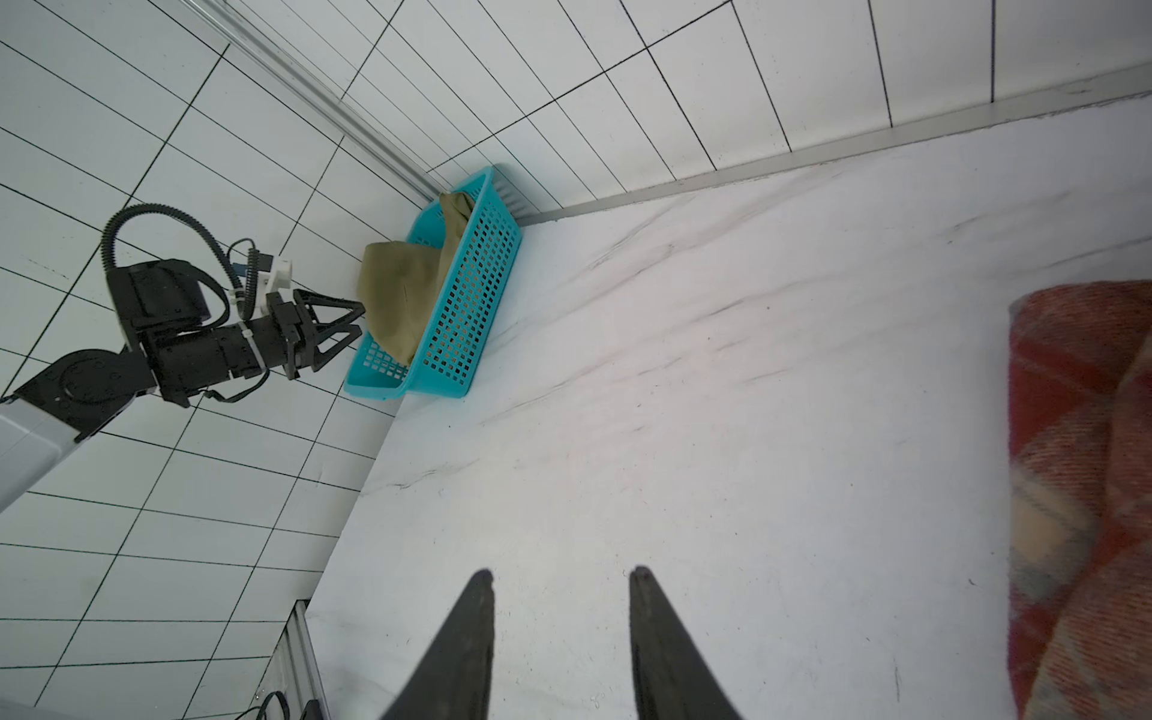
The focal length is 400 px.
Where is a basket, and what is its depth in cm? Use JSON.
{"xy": [473, 298], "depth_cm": 58.3}
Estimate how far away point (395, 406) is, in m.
0.779
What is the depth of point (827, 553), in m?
0.244
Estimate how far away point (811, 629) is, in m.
0.235
